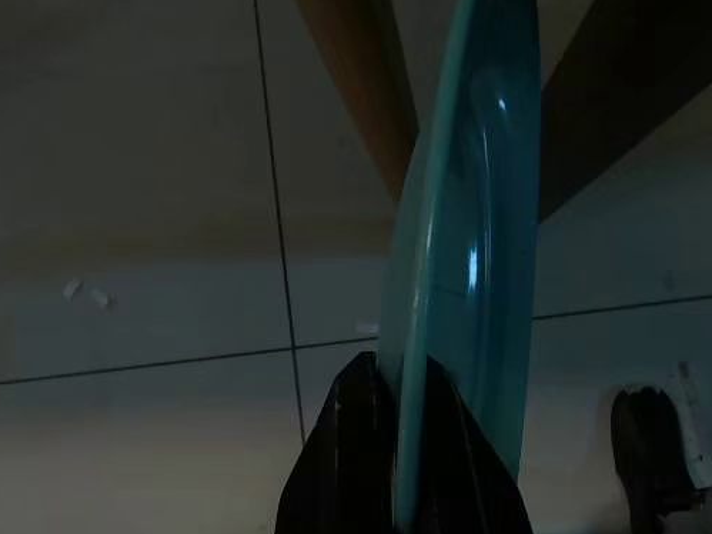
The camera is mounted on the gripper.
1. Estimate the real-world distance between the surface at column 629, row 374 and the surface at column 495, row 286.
Close to 0.523 m.
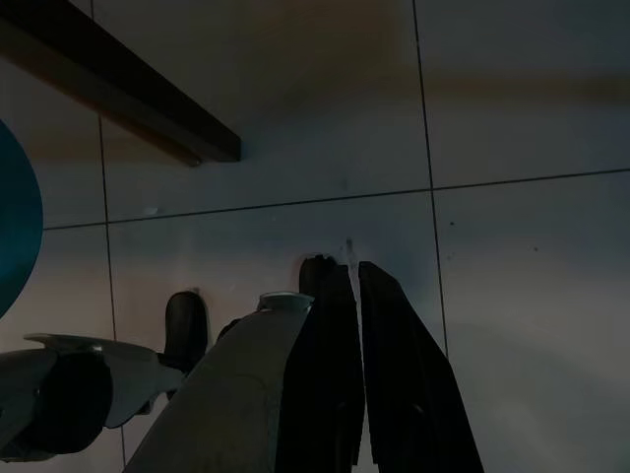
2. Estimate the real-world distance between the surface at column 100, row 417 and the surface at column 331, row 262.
Close to 0.372 m.
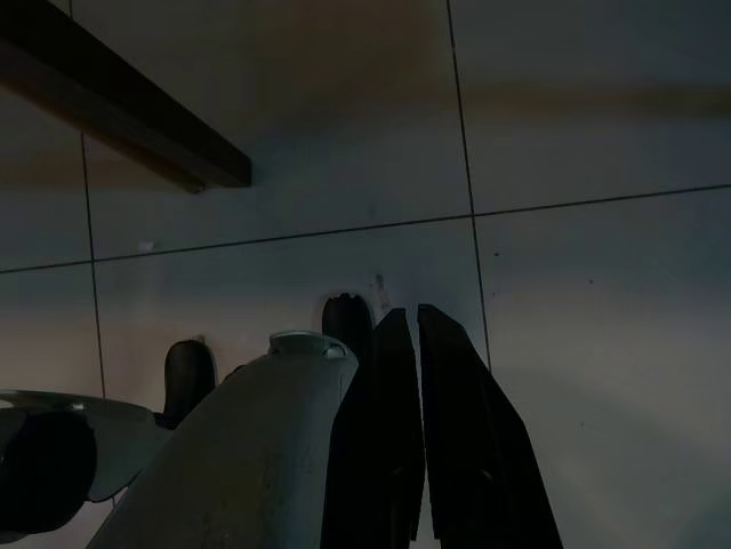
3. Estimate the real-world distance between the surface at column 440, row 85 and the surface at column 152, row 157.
Close to 0.405 m.
